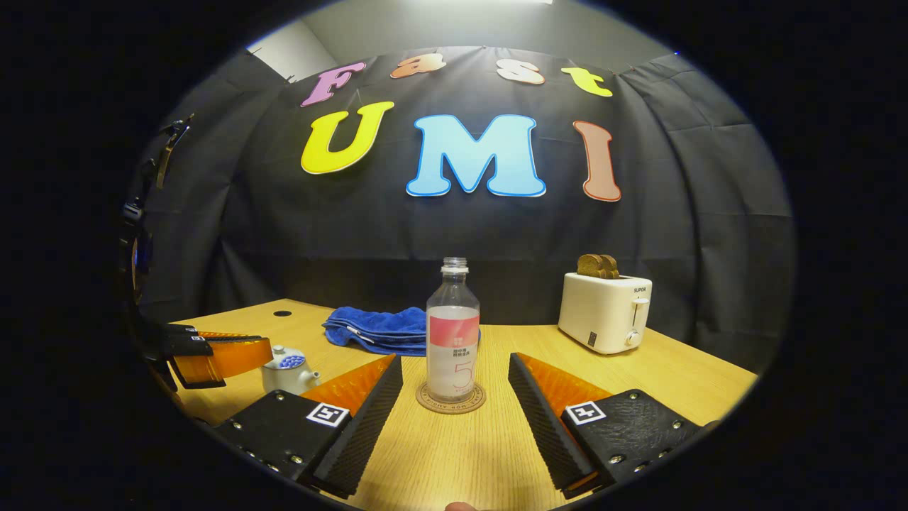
**A person stands across from the camera looking straight at it. To that person, is the white toaster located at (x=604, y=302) on the left or right side of the bottle located at (x=452, y=306)?**
Left

**Pushing the white toaster from its left side in the image, would it travel toward the edge or the middle of the photo?**
The edge

**Would a depth camera at this viewpoint give the bottle located at (x=452, y=306) a lesser depth reading than the white toaster?**
Yes

